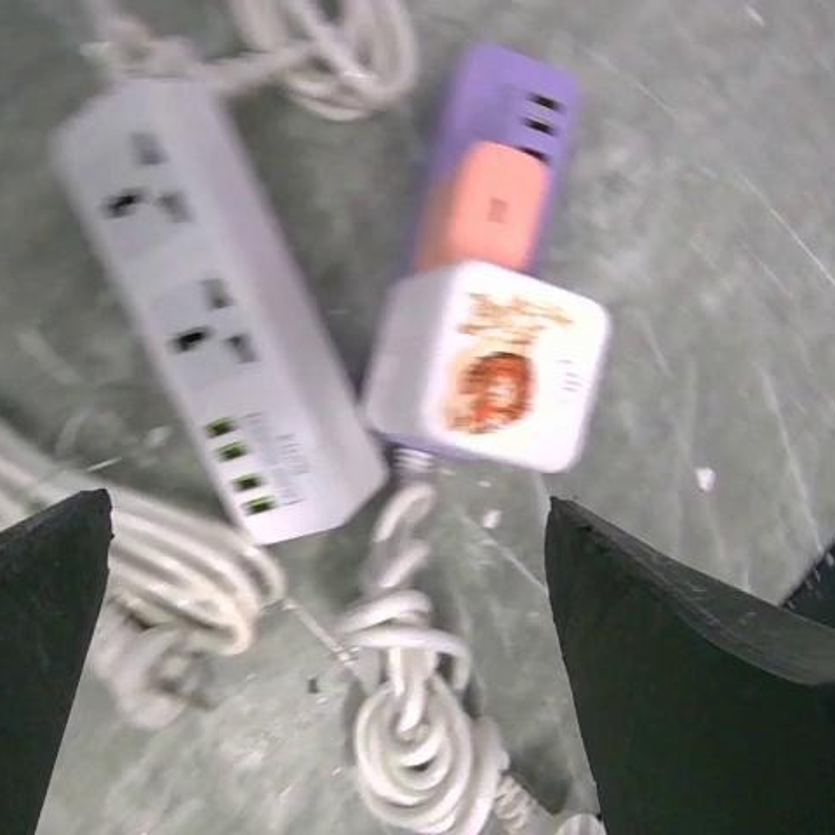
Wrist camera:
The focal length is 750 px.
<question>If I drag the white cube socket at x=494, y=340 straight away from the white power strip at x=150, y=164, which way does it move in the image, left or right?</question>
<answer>right</answer>
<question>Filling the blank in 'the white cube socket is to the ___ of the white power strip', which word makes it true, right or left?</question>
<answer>right</answer>
